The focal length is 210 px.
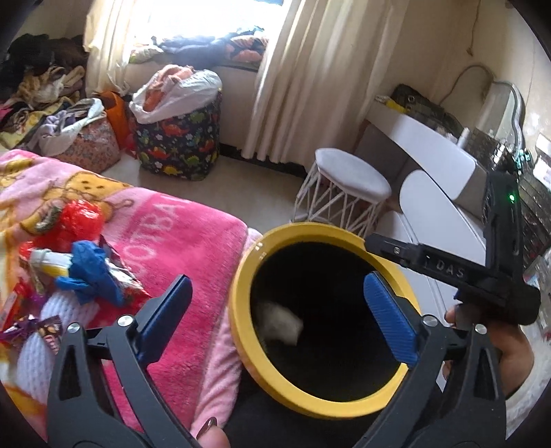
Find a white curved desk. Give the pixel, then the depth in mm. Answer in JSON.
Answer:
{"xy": [434, 148], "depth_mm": 543}

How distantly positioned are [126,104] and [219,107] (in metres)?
0.806

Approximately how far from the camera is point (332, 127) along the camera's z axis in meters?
1.135

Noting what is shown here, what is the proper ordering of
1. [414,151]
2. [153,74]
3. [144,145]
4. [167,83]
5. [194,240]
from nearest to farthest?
[194,240] < [414,151] < [167,83] < [144,145] < [153,74]

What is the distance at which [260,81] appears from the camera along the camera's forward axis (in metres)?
1.004

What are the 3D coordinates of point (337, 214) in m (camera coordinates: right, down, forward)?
(0.352, -0.027, 1.172)

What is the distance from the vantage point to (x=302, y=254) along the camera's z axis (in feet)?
1.035

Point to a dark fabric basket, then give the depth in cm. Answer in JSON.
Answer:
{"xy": [179, 145], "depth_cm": 96.7}

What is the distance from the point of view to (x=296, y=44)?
845mm

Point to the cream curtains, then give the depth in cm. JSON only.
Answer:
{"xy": [310, 86], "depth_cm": 101.6}

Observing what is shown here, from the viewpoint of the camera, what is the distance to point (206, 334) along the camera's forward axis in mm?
190

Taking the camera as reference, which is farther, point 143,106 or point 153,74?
point 153,74

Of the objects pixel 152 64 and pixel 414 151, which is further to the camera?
pixel 152 64

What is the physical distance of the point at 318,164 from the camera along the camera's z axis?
0.771m

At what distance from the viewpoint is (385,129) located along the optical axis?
902mm

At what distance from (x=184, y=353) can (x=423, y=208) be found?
71.8 centimetres

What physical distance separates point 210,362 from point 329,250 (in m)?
0.238

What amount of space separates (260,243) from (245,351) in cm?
13.2

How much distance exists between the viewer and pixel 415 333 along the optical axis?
0.059 meters

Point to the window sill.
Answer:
[235, 68]

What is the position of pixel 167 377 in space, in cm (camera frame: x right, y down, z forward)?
(-9.8, 14.4, 13.5)
